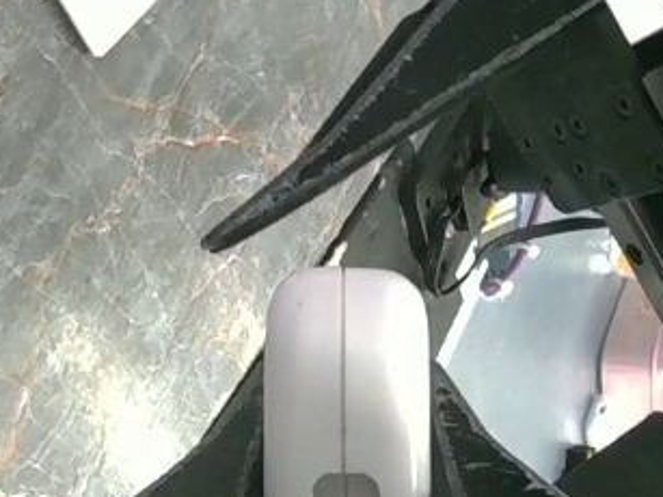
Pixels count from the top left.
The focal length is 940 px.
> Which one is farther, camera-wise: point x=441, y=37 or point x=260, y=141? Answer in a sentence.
Point x=260, y=141, it's more distant.
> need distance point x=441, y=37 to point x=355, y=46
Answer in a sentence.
I'd say 9.1 inches.
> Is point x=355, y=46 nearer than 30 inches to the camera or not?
Yes
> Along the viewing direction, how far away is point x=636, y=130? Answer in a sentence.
The camera is 7.3 inches from point x=636, y=130.
